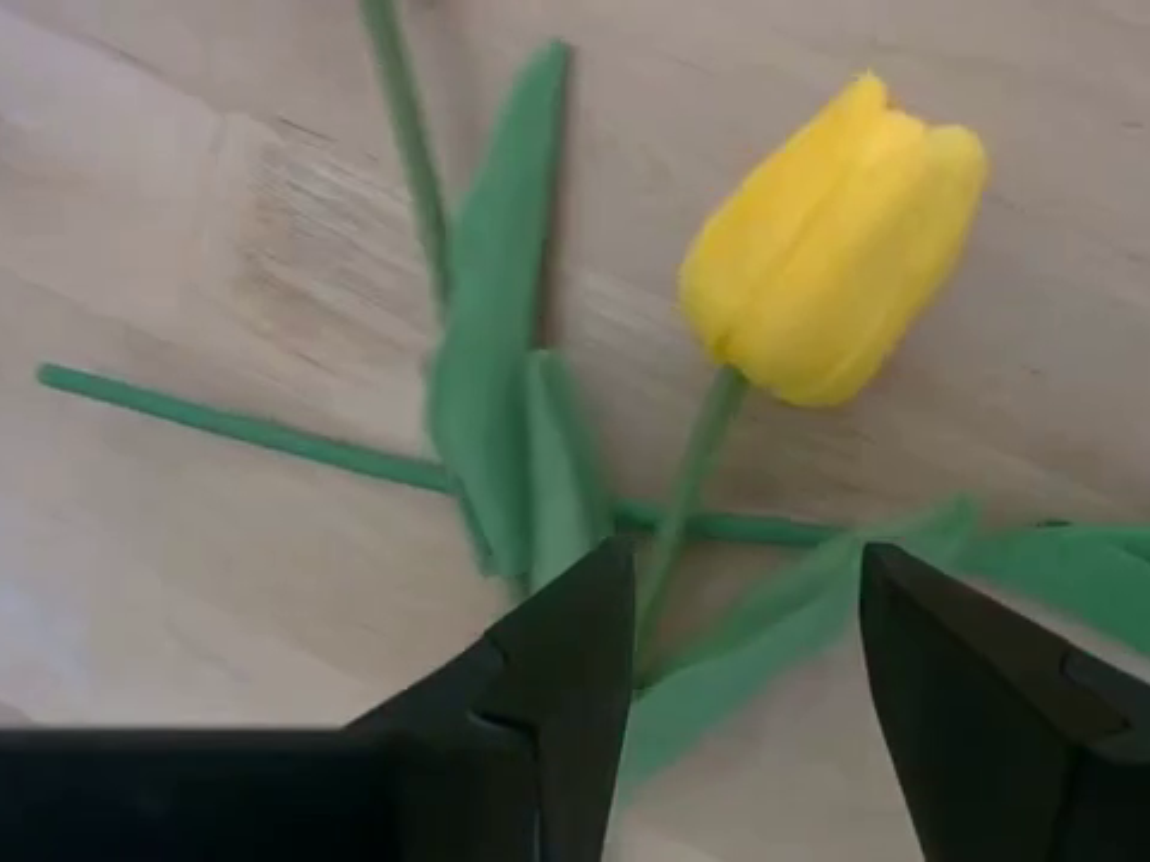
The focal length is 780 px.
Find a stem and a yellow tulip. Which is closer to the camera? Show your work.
Stem: pixel (727, 391), depth ≈ 13.3 cm
Yellow tulip: pixel (822, 255), depth ≈ 9.9 cm
Depths: 9.9 < 13.3
Answer: yellow tulip
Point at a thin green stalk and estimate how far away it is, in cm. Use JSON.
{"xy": [396, 73], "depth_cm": 13.6}
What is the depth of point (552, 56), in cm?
13.0
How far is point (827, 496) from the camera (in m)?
0.134
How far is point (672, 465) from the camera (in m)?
0.138
